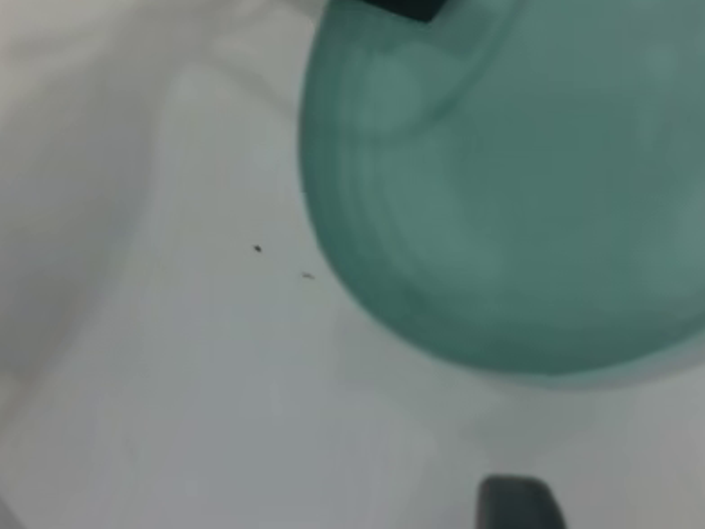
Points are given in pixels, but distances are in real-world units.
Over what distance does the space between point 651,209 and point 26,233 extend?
304 mm

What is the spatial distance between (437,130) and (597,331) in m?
0.099

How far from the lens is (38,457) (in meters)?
0.476

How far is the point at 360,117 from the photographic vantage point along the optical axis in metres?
0.414

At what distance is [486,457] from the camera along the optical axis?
361 mm

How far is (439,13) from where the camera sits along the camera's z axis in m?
0.410

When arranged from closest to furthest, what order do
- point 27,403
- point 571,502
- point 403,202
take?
point 571,502 → point 403,202 → point 27,403

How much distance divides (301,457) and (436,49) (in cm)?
15.9

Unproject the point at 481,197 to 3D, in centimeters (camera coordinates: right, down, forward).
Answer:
(4.5, -2.3, 38.2)

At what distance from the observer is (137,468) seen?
0.442 meters

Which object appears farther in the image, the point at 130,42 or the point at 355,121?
the point at 130,42

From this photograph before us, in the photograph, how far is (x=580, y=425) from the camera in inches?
13.62

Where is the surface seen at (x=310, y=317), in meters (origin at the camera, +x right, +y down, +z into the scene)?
(-0.016, 0.020, 0.414)

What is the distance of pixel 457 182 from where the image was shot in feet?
1.274

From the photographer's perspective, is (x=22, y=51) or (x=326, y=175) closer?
(x=326, y=175)

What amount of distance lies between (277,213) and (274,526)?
0.122 m

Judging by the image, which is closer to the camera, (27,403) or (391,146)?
(391,146)

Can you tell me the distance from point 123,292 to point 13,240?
85 mm

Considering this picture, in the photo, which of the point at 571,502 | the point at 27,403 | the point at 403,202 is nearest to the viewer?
the point at 571,502

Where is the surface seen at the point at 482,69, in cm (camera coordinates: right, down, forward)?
(4.6, -7.0, 39.5)

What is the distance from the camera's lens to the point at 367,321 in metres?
0.399

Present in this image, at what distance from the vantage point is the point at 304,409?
0.404 m
